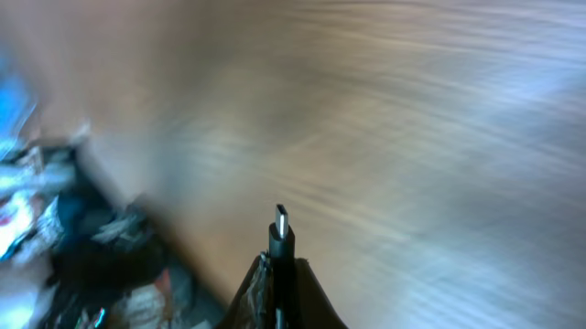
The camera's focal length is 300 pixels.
The direct distance between the surface at (169, 132) and the surface at (248, 120) works out to 0.15 m.
The range from the camera to the surface at (429, 100) is 0.16 m.
The vector from the surface at (455, 309) to the surface at (495, 70) has a length of 0.13 m.
The z-distance from the camera to the surface at (455, 309) is 0.17 m.
